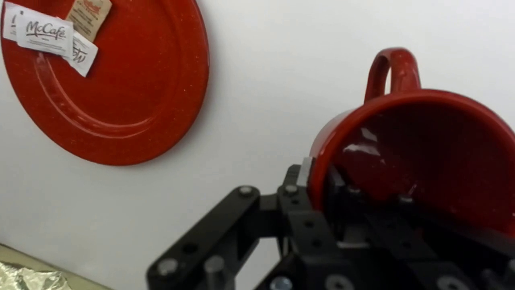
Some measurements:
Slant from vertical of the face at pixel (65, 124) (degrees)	81°
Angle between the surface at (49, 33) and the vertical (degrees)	80°
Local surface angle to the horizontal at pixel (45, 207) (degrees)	0°
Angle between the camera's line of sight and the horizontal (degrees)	72°
